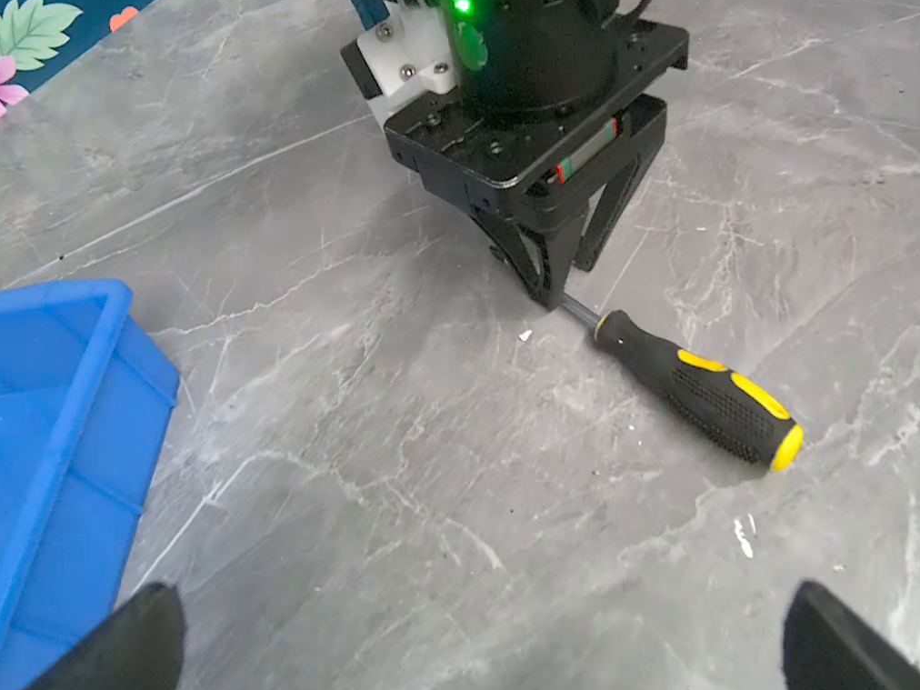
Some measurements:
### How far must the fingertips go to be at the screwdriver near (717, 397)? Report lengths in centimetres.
Approx. 16 centimetres

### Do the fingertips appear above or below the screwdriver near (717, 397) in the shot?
Below

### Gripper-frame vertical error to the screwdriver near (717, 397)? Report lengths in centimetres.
5 centimetres down

